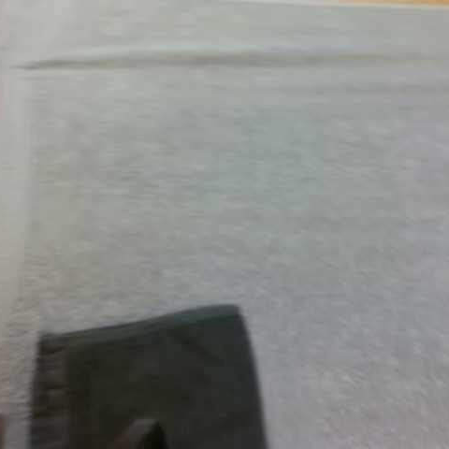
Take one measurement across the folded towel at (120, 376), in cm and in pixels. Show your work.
Real size ≈ 13.8 cm
Edges: (36, 376), (255, 376)
Size in the image = 255 - 36 = 219 px
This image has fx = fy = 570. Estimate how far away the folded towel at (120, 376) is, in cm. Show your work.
Distance = focal length · real size / size in the image = 570 · 13.8 / 219 = 35.9 cm
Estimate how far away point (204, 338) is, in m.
0.383
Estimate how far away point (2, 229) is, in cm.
40.2
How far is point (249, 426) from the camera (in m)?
0.367
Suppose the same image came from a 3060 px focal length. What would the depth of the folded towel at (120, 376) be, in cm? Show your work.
Distance = focal length · real size / size in the image = 3060 · 13.8 / 219 = 192.8 cm
